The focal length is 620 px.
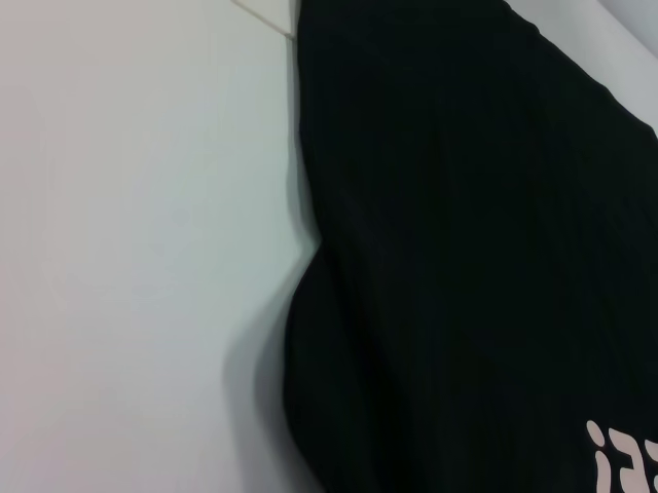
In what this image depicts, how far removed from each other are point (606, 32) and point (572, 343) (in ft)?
2.144

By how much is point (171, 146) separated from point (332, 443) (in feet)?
0.406

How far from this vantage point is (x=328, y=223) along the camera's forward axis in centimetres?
26.8

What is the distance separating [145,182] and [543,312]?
238 mm

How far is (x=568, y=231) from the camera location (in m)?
0.438

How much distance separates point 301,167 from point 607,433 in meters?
0.212

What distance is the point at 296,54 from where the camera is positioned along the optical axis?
1.086 ft

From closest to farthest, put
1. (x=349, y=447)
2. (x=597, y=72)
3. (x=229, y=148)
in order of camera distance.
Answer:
(x=349, y=447), (x=229, y=148), (x=597, y=72)

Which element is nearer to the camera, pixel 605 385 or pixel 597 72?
pixel 605 385

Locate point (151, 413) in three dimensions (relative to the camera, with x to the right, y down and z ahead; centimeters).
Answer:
(-4.8, 4.7, 18.0)

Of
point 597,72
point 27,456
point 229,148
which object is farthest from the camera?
point 597,72

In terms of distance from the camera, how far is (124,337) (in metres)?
0.186

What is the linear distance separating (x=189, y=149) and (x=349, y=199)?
78mm

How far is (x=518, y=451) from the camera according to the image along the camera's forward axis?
26.7 centimetres

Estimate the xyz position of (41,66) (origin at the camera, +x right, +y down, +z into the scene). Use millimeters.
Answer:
(-97, -64, 218)

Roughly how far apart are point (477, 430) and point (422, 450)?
39mm

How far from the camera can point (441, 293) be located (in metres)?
0.299

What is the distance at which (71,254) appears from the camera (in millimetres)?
189

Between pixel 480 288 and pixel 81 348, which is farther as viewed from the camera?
pixel 480 288

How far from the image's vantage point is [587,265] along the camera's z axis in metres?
0.431

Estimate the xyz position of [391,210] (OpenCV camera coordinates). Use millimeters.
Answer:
(34, -20, 309)

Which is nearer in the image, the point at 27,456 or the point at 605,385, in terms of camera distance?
the point at 27,456

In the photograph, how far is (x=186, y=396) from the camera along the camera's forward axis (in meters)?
0.189
